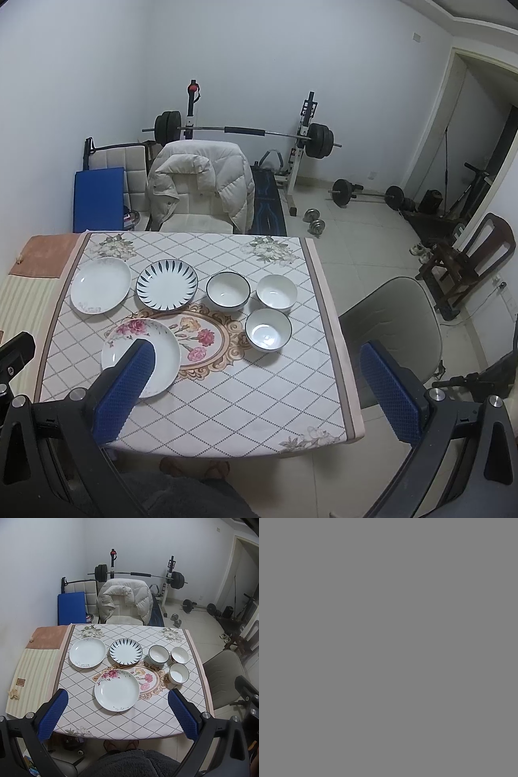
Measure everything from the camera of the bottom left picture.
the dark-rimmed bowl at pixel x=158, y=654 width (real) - 12 cm
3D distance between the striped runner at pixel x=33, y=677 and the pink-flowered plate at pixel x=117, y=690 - 48 cm
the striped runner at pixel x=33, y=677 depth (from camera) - 57 cm
